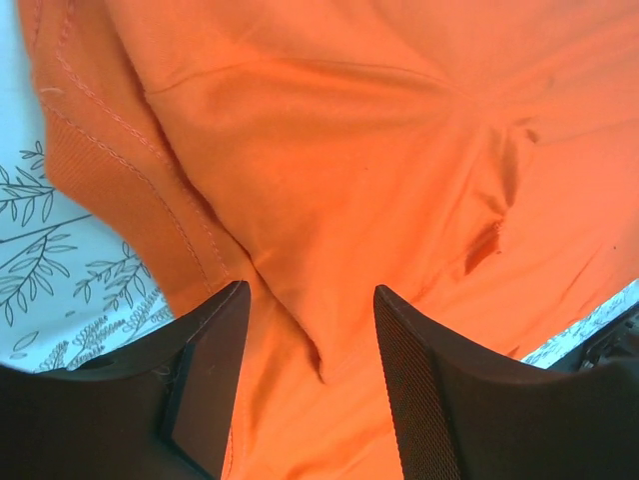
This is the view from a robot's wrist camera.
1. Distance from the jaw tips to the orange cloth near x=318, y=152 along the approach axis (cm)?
about 4.7 cm
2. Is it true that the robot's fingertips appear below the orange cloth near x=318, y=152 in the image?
yes
